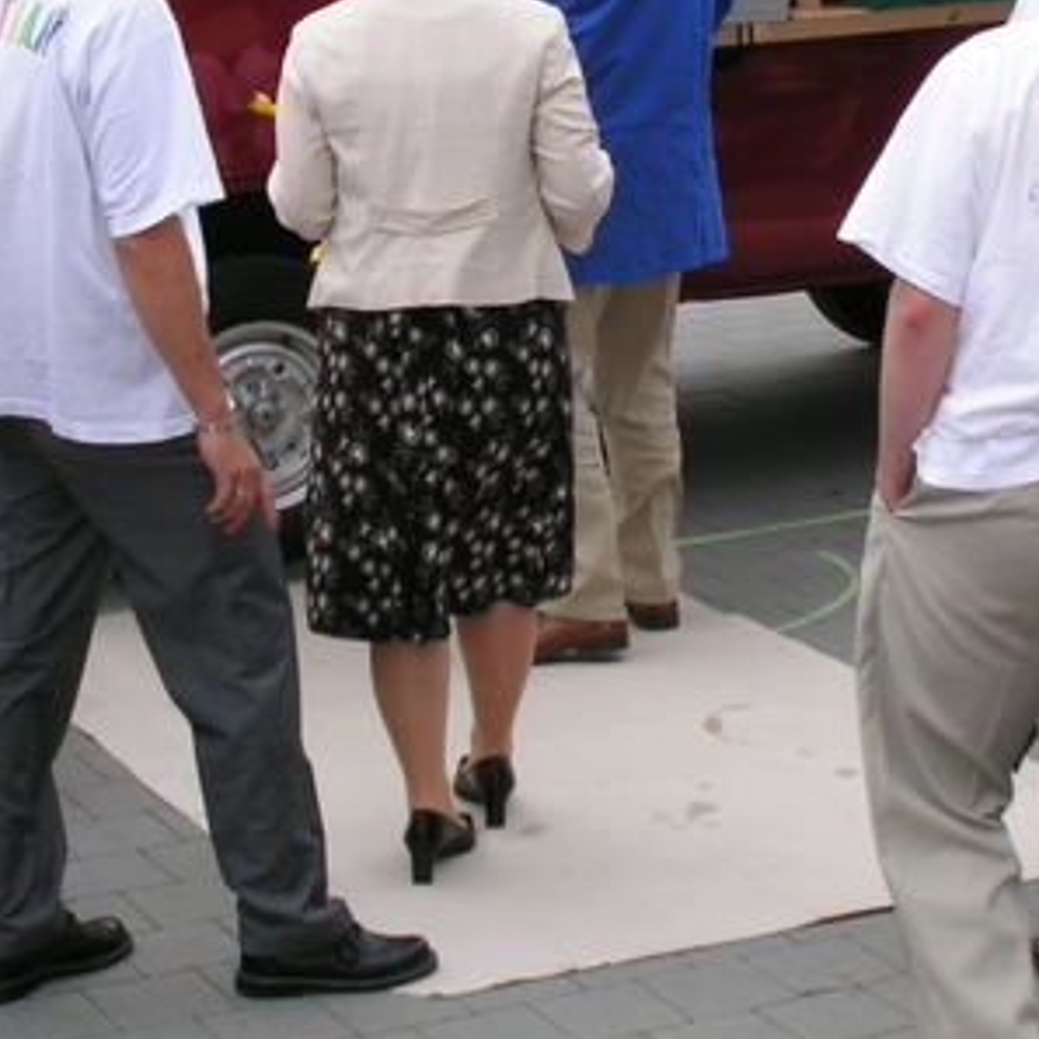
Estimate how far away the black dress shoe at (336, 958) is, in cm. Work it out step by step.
Opposite edges: (235, 972), (436, 956)
True size across the view: about 28.3 cm
Apparent size = sqrt((436 - 235)^2 + (972 - 956)^2) = 202 px
Focal length: about 3620 px
Distance from the camera = focal length * true size / apparent size = 3620 * 28.3 / 202 = 507.2 cm
